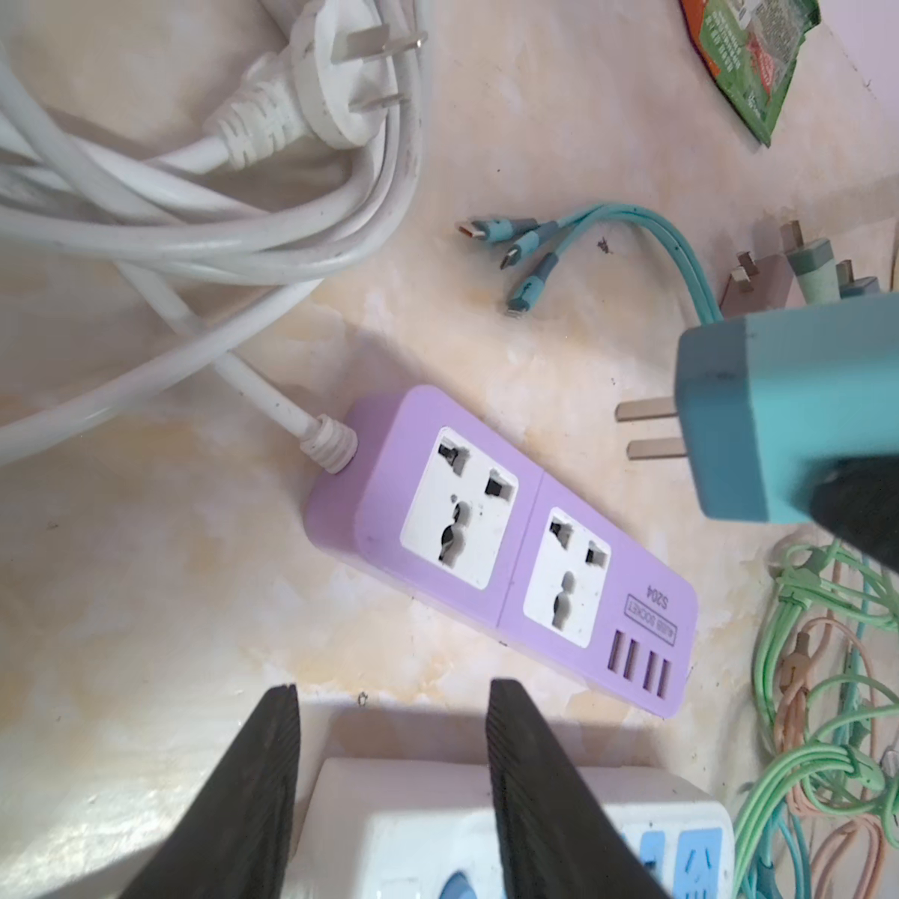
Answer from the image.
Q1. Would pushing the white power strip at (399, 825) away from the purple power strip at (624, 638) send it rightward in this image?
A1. no

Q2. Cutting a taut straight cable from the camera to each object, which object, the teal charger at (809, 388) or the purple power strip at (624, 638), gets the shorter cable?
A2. the teal charger

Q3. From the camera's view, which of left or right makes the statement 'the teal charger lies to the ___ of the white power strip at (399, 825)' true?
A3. right

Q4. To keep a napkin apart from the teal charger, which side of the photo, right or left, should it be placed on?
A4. left

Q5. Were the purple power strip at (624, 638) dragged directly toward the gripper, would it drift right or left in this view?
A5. left

